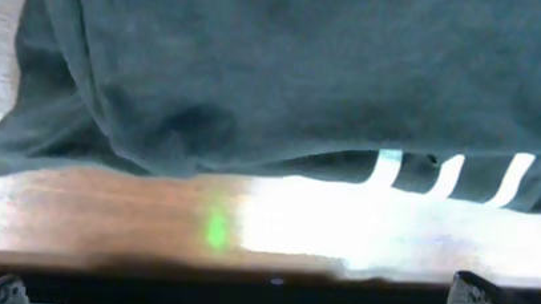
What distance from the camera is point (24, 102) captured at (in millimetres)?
144

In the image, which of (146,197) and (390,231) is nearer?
(146,197)

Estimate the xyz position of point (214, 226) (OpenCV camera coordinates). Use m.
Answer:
(-0.032, 0.042, 0.243)

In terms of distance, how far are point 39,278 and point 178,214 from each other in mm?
108

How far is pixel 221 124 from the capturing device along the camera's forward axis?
0.152 metres

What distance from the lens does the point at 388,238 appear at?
0.918 ft

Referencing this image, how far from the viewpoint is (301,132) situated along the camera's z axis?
155mm

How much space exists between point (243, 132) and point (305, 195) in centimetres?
8.8

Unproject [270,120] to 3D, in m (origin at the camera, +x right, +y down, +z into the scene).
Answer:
(0.000, -0.011, 0.153)

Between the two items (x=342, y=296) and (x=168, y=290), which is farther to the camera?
(x=342, y=296)

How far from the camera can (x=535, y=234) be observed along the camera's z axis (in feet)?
0.980

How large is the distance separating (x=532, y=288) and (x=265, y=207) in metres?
0.275

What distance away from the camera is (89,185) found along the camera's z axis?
7.96 inches

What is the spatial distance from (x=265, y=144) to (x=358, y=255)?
0.543 feet

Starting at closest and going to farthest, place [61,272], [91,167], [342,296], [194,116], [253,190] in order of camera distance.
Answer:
[194,116] < [91,167] < [253,190] < [61,272] < [342,296]

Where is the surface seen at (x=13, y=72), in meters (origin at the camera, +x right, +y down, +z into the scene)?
(-0.094, -0.029, 0.150)

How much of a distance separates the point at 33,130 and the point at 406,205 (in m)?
0.195

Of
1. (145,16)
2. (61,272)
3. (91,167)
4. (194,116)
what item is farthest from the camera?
(61,272)

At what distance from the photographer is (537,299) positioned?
38.4cm

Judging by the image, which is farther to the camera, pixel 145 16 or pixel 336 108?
pixel 336 108

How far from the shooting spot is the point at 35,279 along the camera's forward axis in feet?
0.844

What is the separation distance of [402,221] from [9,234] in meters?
0.223

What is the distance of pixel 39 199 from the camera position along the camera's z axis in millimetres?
206
